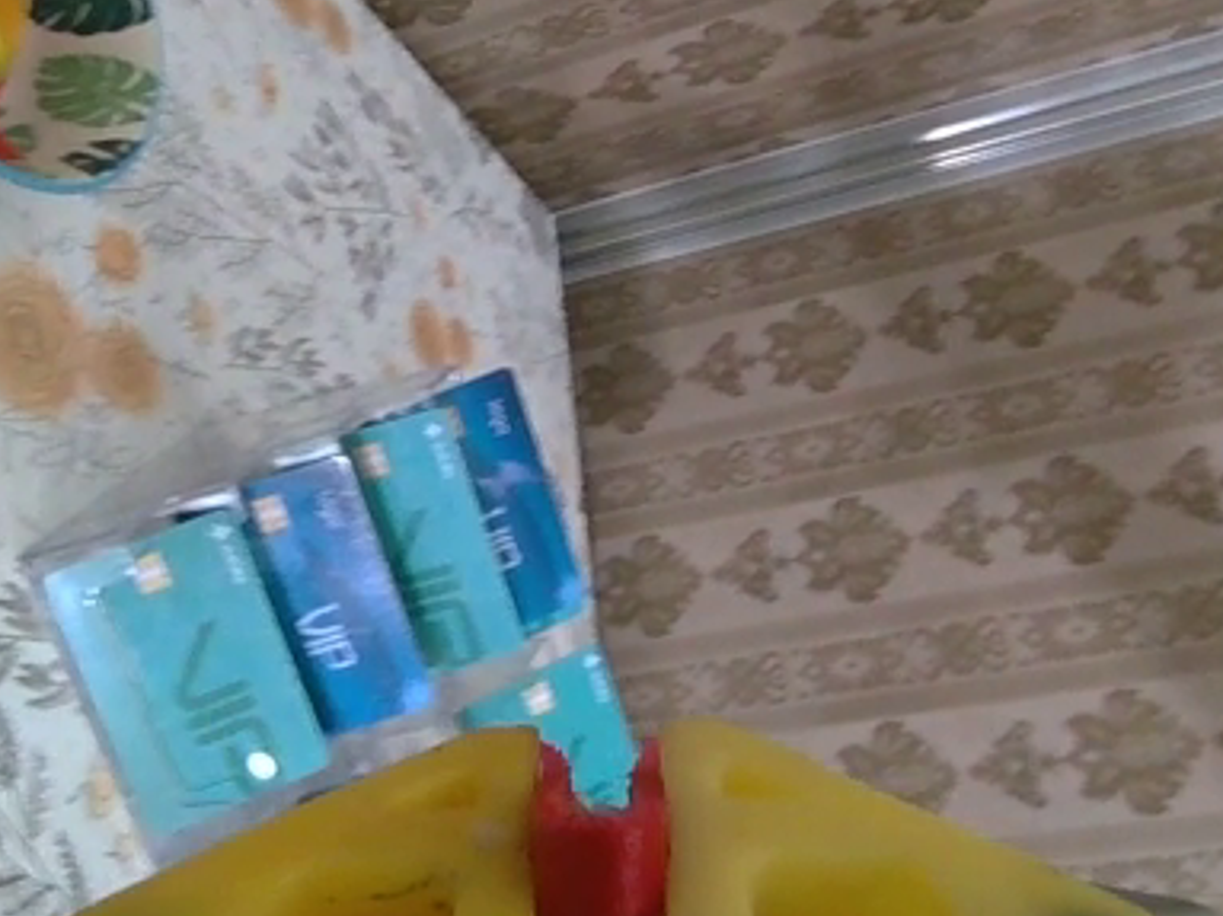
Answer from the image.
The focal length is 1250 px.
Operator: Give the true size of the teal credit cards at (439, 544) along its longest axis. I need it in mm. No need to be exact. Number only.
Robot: 83
